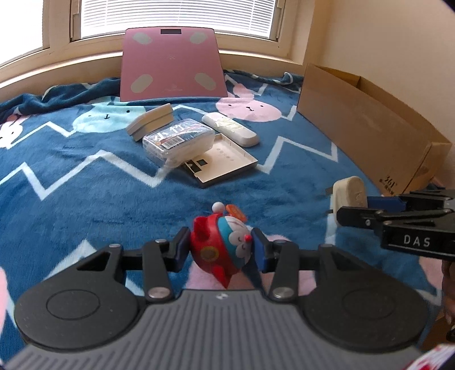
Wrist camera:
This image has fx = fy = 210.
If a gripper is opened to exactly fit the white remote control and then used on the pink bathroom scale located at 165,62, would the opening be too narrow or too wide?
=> too narrow
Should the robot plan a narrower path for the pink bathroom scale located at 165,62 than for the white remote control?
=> no
